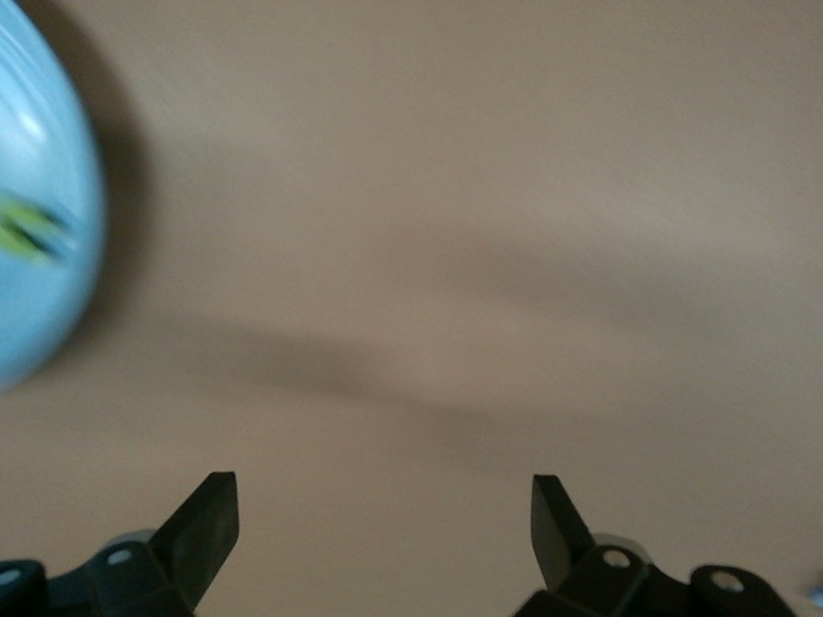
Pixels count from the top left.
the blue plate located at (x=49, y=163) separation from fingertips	20.2 cm
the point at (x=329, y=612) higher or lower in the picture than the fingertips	lower
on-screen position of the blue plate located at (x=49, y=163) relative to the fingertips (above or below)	above
